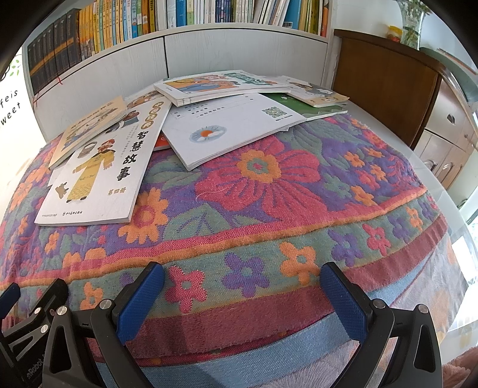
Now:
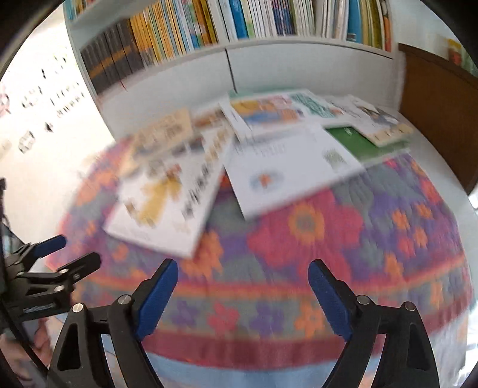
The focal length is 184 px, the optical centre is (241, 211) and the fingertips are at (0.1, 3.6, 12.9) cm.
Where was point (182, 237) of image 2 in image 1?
[119, 202]
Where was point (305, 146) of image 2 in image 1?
[243, 105]
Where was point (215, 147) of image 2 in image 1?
[151, 115]
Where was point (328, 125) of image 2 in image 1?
[263, 91]
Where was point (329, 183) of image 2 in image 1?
[273, 130]
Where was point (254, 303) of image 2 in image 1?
[223, 257]
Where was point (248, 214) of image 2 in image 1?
[190, 164]
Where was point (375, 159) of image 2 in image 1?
[315, 116]
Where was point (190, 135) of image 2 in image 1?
[124, 110]
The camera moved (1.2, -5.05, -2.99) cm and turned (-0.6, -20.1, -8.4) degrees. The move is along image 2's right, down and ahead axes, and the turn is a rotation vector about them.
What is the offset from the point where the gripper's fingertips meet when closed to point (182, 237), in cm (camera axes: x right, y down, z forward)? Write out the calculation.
Same point in image 1: (119, 202)
Lens distortion: too large to triangulate
Depth by eye ~ 19.0 cm
Right of the camera ~ -6.3 cm
Down from the camera ~ 2.8 cm
From the fingertips = (right, down, depth) - fingertips = (-6.3, 2.8, 19.0) - (0.1, 3.6, 12.9) = (-6.4, -0.8, 6.1) cm
Between the fingers? no
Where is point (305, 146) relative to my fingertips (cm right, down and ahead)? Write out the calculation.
Same point in image 1: (243, 105)
Lens distortion: too large to triangulate
Depth by eye ~ 23.4 cm
Right of the camera ~ 9.0 cm
Down from the camera ~ -9.0 cm
From the fingertips = (right, down, depth) - fingertips = (9.0, -9.0, 23.4) - (0.1, 3.6, 12.9) = (8.9, -12.6, 10.5) cm
Between the fingers? no
